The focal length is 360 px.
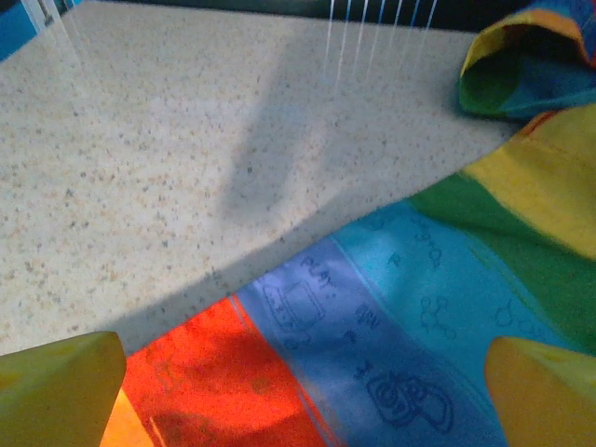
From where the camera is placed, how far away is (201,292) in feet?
0.55

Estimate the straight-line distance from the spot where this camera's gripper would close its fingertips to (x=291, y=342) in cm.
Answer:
6.1

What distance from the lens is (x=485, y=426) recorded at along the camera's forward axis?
0.13 metres

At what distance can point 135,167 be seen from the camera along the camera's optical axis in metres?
0.22

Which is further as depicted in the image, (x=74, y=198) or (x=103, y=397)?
(x=74, y=198)

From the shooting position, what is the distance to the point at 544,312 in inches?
6.37

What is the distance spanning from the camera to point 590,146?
0.669ft

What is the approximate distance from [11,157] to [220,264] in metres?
0.16

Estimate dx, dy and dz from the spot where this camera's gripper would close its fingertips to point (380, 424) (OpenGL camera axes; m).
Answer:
(0.029, -0.040, -0.039)

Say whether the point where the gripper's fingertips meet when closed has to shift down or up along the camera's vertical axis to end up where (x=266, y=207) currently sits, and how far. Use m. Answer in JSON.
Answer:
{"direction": "up", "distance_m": 0.043}

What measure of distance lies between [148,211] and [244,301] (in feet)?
0.27

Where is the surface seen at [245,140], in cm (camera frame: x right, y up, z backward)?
(-3.5, 5.6, -24.5)

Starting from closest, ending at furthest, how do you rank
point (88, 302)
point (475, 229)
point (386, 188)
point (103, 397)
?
point (103, 397), point (88, 302), point (475, 229), point (386, 188)

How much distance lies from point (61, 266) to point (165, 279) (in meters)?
0.05

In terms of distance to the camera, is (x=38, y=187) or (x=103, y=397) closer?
(x=103, y=397)

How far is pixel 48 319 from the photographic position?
6.13 inches

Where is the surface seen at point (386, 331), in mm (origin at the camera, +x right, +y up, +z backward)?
(38, -47, -156)

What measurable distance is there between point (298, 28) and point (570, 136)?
10.60 inches

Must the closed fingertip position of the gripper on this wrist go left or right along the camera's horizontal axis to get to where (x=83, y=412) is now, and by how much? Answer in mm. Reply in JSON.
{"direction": "left", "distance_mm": 49}

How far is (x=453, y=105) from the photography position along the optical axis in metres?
0.29

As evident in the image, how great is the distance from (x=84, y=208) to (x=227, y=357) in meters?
0.12

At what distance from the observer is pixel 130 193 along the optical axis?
207mm

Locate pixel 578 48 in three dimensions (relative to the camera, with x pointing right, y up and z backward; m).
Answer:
(0.199, 0.123, -0.254)

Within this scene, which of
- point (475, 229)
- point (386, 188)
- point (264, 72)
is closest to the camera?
point (475, 229)

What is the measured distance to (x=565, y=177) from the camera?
0.21 m

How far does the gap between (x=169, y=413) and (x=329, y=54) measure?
312 millimetres
